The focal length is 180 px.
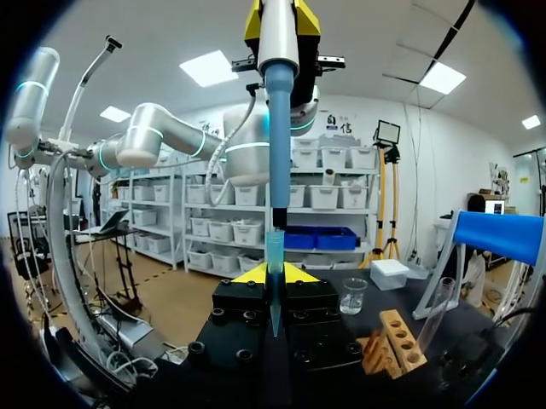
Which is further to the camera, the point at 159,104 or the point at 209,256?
the point at 159,104

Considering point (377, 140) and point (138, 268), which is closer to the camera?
point (377, 140)

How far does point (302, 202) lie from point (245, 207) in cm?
62.8

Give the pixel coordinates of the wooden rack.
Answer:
(392, 342)

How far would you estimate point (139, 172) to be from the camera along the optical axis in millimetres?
2622

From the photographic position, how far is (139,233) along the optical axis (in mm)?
2543

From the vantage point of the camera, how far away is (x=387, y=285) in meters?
0.45

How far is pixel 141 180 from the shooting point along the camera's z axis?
2.87 m

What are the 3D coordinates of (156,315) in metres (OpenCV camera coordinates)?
(-1.075, 1.043, 1.084)

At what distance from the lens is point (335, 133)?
7.505 feet

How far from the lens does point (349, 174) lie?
6.645 ft

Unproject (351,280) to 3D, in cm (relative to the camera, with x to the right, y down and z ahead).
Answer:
(19.3, 21.2, 40.6)

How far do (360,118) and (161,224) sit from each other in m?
3.72

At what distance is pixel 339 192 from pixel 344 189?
0.304 feet

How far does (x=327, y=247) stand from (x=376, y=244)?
20.93 inches

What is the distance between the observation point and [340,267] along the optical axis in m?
1.93

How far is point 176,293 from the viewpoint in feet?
5.12

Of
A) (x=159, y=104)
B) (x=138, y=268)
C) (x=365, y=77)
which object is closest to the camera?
(x=365, y=77)
